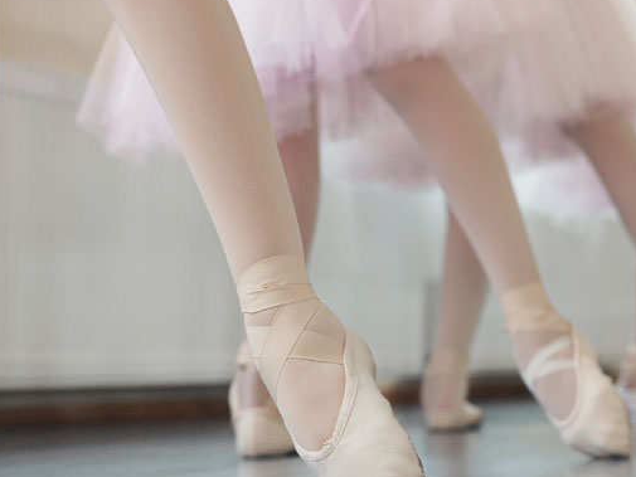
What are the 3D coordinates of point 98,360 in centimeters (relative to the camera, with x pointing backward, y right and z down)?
(-269, -35, 19)

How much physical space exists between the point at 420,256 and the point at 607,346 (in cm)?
119

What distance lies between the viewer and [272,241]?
1084mm

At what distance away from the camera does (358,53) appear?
1.63 m

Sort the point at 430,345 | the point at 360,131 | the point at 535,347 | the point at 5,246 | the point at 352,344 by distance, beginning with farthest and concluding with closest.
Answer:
1. the point at 430,345
2. the point at 5,246
3. the point at 360,131
4. the point at 535,347
5. the point at 352,344

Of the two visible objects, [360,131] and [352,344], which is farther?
[360,131]

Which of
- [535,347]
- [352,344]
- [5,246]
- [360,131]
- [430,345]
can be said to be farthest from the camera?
[430,345]

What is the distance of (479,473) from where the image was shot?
151 centimetres

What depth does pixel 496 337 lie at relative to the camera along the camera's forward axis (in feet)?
12.6

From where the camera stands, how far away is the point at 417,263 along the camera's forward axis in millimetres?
3489

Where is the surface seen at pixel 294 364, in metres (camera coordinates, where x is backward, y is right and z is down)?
(-1.06, -0.01, 0.08)

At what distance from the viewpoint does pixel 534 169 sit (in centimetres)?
289

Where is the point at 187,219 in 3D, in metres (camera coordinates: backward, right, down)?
(-2.93, -0.23, -0.03)

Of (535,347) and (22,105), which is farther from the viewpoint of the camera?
(22,105)

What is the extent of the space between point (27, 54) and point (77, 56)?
0.56 feet

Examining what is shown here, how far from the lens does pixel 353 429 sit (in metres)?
1.05

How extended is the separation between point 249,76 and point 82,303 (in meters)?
1.61

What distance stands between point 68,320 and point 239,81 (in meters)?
1.60

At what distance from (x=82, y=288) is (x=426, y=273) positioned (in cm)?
106

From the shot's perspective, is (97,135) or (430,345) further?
(430,345)

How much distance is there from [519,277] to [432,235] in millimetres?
2023

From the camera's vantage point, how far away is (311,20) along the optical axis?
169cm

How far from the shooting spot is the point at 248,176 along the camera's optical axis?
1081 mm
